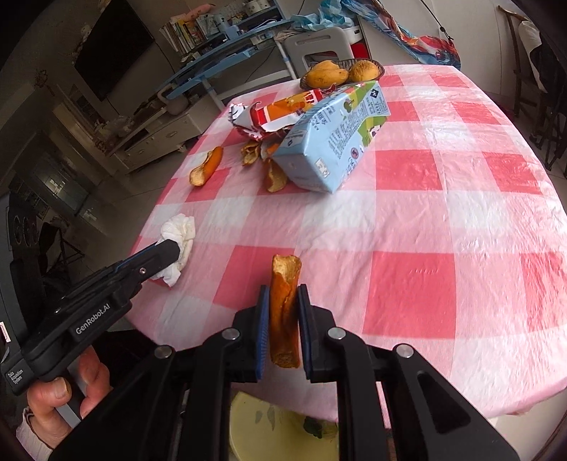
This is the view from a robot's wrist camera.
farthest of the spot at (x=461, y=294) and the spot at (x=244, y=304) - the spot at (x=244, y=304)
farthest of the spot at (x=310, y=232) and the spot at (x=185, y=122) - the spot at (x=185, y=122)
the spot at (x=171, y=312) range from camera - 17 cm
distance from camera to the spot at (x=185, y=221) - 17 cm
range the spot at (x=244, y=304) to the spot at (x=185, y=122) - 156 cm
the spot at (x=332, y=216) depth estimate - 16 cm
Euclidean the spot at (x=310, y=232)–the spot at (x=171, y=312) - 14 cm
